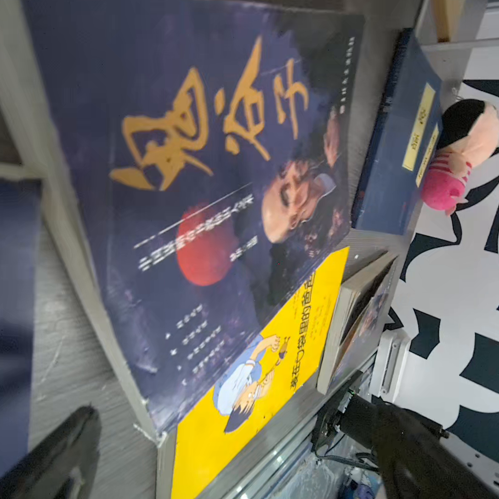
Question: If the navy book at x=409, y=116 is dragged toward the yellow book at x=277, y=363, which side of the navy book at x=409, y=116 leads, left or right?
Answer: Left.

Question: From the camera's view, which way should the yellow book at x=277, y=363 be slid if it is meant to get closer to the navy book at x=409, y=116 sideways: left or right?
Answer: Right.

